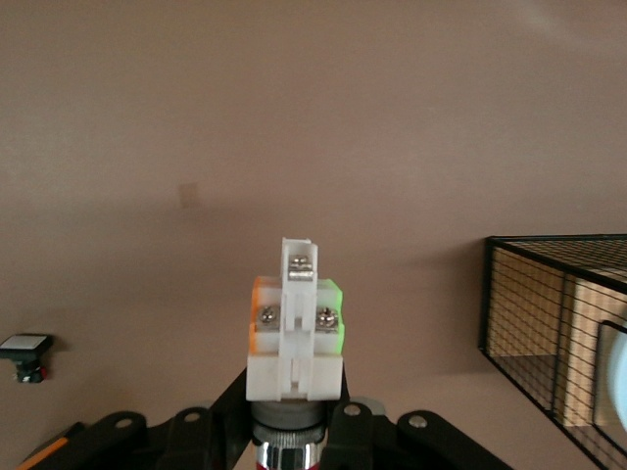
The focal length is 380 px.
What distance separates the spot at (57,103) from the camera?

17.4 inches.

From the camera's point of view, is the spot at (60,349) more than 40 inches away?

No.

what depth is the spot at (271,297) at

5.0 inches.

